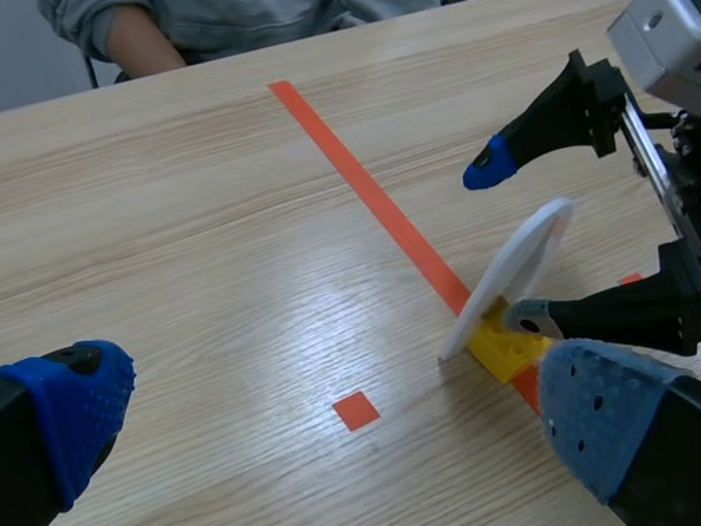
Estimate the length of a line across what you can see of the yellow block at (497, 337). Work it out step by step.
Real size ≈ 3.5 cm
Endpoints: (480, 322), (529, 364)
Apparent size = √((529 - 480)² + (364 - 322)²) = 65 px
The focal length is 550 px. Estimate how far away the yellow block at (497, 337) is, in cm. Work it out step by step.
Distance = focal length · real size / apparent size = 550 · 3.5 / 65 = 29.6 cm
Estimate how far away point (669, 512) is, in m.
0.081
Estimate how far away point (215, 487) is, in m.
0.281
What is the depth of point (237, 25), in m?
0.665
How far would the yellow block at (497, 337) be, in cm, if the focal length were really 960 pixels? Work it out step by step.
Distance = focal length · real size / apparent size = 960 · 3.5 / 65 = 51.7 cm
